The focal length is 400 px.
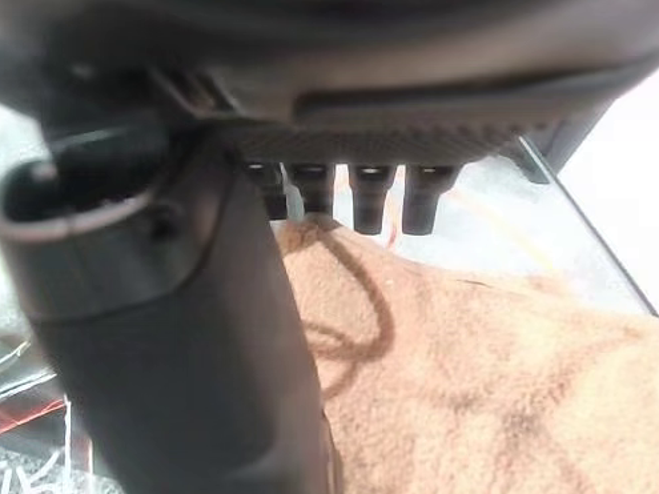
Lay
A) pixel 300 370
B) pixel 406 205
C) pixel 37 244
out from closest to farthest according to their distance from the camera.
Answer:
1. pixel 37 244
2. pixel 300 370
3. pixel 406 205

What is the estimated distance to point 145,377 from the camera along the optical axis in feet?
0.177

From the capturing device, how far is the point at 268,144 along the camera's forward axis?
0.073 meters

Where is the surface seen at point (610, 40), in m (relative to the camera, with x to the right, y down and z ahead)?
(0.035, -0.026, 0.050)

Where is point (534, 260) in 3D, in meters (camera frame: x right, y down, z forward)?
(0.126, 0.008, 0.244)

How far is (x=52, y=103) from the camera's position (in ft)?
0.166

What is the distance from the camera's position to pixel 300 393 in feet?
0.243

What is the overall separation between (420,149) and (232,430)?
0.197 ft

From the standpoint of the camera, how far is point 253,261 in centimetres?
6.1

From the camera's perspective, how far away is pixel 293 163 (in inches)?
3.58

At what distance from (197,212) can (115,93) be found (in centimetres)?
1.8

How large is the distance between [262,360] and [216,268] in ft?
0.059

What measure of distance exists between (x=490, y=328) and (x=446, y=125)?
16.3cm

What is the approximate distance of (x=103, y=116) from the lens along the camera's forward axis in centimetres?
5.1

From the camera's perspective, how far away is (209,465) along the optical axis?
2.43 inches

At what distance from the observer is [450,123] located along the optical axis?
60 mm

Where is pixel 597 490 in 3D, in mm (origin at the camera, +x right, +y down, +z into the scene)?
(108, 98, 156)

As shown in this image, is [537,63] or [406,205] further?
[406,205]

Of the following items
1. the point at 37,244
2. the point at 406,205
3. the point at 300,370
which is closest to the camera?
the point at 37,244

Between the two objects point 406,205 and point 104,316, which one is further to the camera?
point 406,205

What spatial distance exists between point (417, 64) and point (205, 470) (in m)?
0.066

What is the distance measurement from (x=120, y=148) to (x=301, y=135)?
29 millimetres
